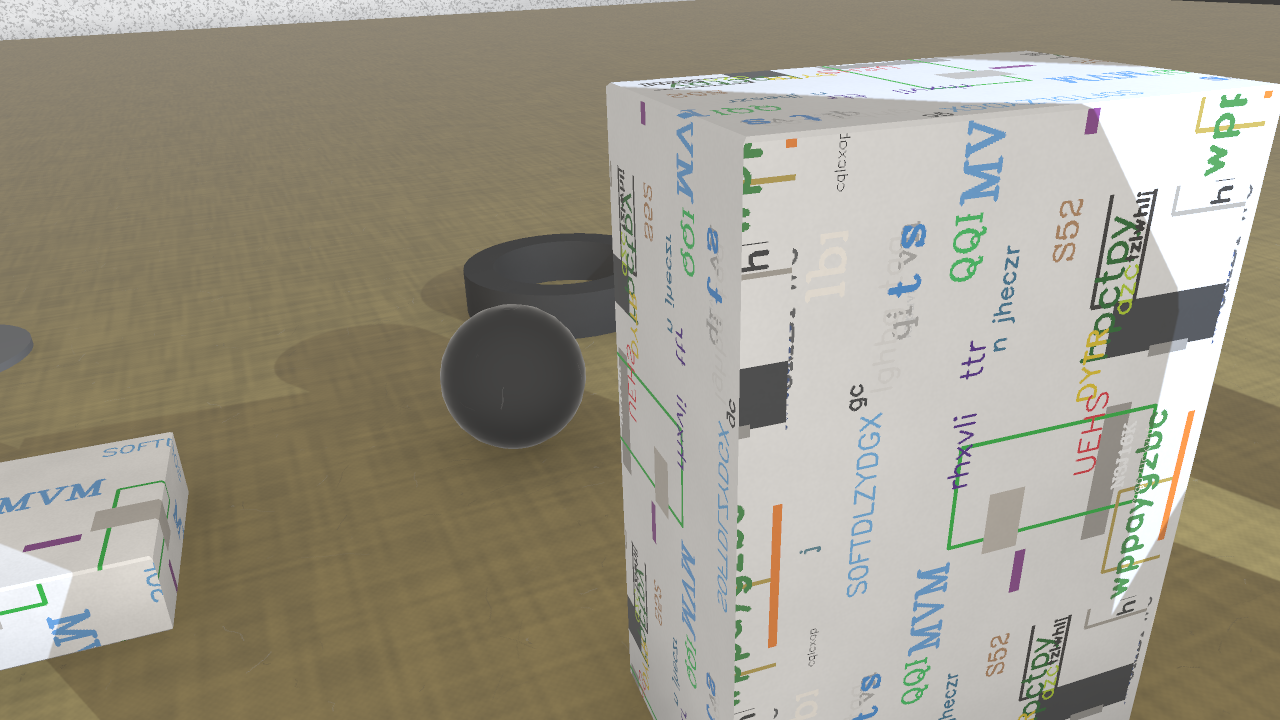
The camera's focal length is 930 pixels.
Prompt: Compute the depth of the ball located at column 512, row 376 in camera coordinates.
(A) 78.1 cm
(B) 33.8 cm
(C) 51.4 cm
(D) 118.7 cm
Response: B

Prompt: Which is at less depth: the spot at pixel column 1061, row 277 or the spot at pixel column 664, row 518?
(A) the spot at pixel column 1061, row 277
(B) the spot at pixel column 664, row 518
Response: A

Prompt: 10 cm: is the spot at pixel column 69, row 633 farther than that from the camera?
(A) No
(B) Yes
Response: B

